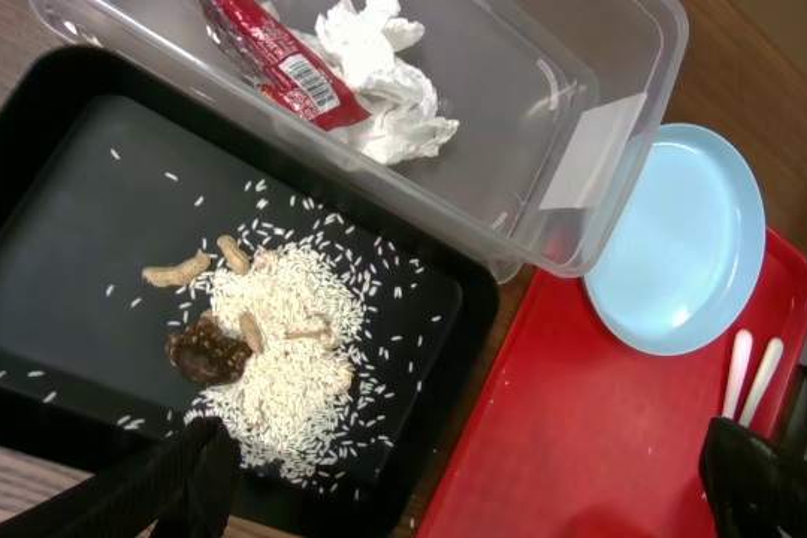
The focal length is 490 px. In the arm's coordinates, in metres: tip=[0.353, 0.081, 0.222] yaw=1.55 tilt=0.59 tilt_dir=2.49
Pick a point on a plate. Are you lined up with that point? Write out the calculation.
Plate: pixel (673, 275)
Going straight down, the gripper lands at: (334, 326)
Offset right in the image ≈ 0.284 m
Offset up in the image ≈ 0.035 m
Image right, in the arm's axes = (cos(yaw), sin(yaw)) = (cos(1.55), sin(1.55)) = (0.021, 1.000)
Image up, in the arm's axes = (-sin(yaw), cos(yaw)) = (-1.000, 0.021)
Move = offset right × image right + offset up × image up = 0.284 × (0.021, 1.000) + 0.035 × (-1.000, 0.021) = (-0.029, 0.285) m
Target = tip + move = (0.353, 0.081) + (-0.029, 0.285) = (0.324, 0.366) m
Distance to move = √((-0.029)² + 0.285²) = 0.286 m
Lined up (within 0.02 m)? 0.286 ≥ 0.02, so no
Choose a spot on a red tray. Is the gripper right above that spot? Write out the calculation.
Red tray: pixel (574, 464)
Going straight down, the gripper lands at: (334, 326)
Offset right in the image ≈ 0.187 m
Offset up in the image ≈ -0.116 m
Image right, in the arm's axes = (cos(yaw), sin(yaw)) = (cos(1.55), sin(1.55)) = (0.021, 1.000)
Image up, in the arm's axes = (-sin(yaw), cos(yaw)) = (-1.000, 0.021)
Move = offset right × image right + offset up × image up = 0.187 × (0.021, 1.000) + (-0.116) × (-1.000, 0.021) = (0.120, 0.185) m
Target = tip + move = (0.353, 0.081) + (0.120, 0.185) = (0.473, 0.266) m
Distance to move = √(0.120² + 0.185²) = 0.221 m
Lined up (within 0.02 m)? 0.221 ≥ 0.02, so no
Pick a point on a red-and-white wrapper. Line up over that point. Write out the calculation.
Red-and-white wrapper: pixel (278, 65)
Going straight down, the gripper lands at: (334, 326)
Offset right in the image ≈ -0.035 m
Offset up in the image ≈ 0.139 m
Image right, in the arm's axes = (cos(yaw), sin(yaw)) = (cos(1.55), sin(1.55)) = (0.021, 1.000)
Image up, in the arm's axes = (-sin(yaw), cos(yaw)) = (-1.000, 0.021)
Move = offset right × image right + offset up × image up = -0.035 × (0.021, 1.000) + 0.139 × (-1.000, 0.021) = (-0.140, -0.032) m
Target = tip + move = (0.353, 0.081) + (-0.140, -0.032) = (0.213, 0.049) m
Distance to move = √((-0.140)² + (-0.032)²) = 0.144 m
Already lined up (within 0.02 m)? 0.144 ≥ 0.02, so no
